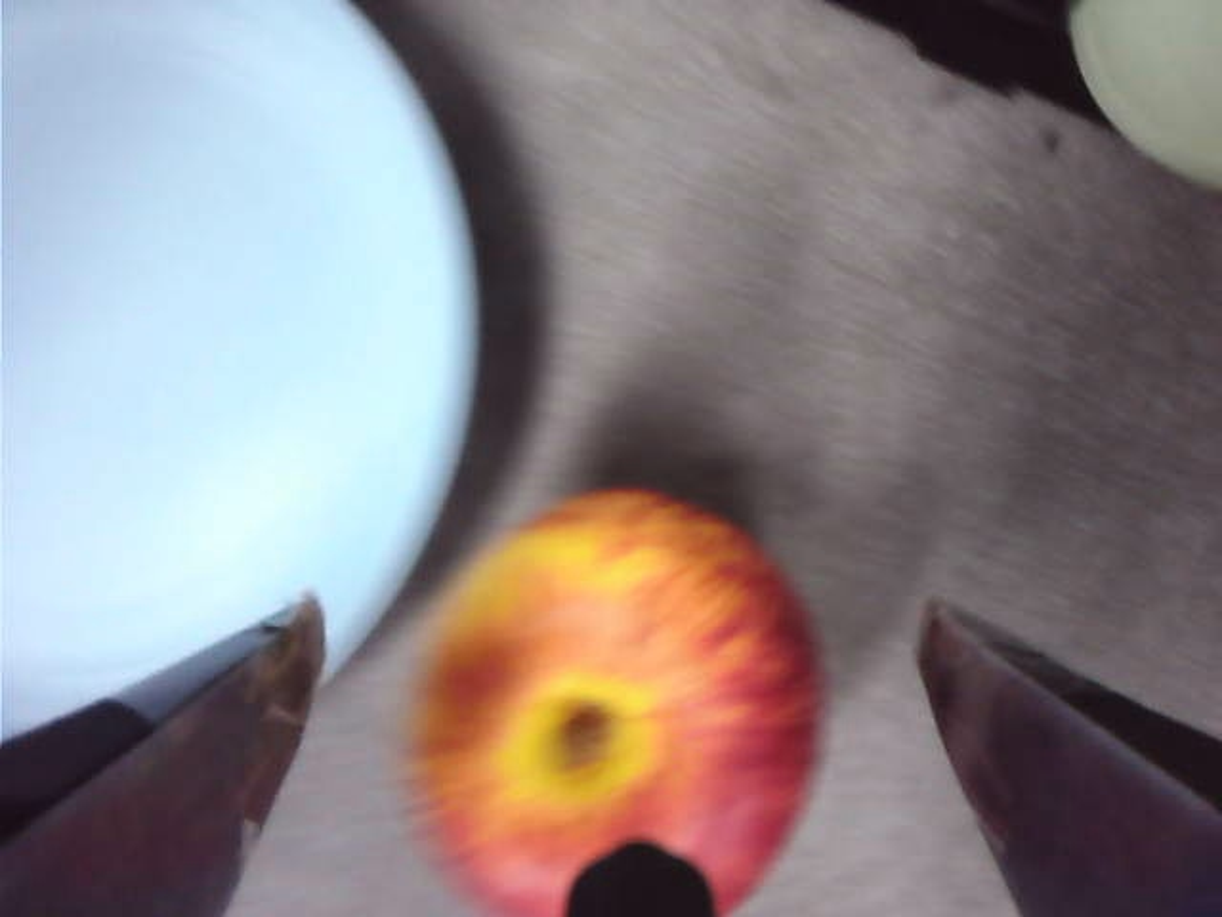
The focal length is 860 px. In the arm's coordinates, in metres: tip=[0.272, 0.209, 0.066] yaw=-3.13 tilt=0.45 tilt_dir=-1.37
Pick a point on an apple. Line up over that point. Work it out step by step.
Apple: at (617, 702)
Going straight down, the gripper lands at: (625, 622)
Offset right in the picture: about 0.000 m
Offset up in the picture: about -0.011 m
Picture right, in the arm's axes = (cos(yaw), sin(yaw)) = (cos(-3.13), sin(-3.13)) = (-1.000, -0.012)
Picture up, in the arm's axes = (-sin(yaw), cos(yaw)) = (0.012, -1.000)
Move = offset right * picture right + offset up * picture up = 0.000 * (-1.000, -0.012) + (-0.011) * (0.012, -1.000) = (0.000, 0.011) m
New position = tip + move = (0.272, 0.209) + (0.000, 0.011) = (0.272, 0.220) m
Distance to move = sqrt(0.000^2 + 0.011^2) = 0.011 m
Lined up before moving (within 0.02 m)? 0.011 < 0.02, so yes
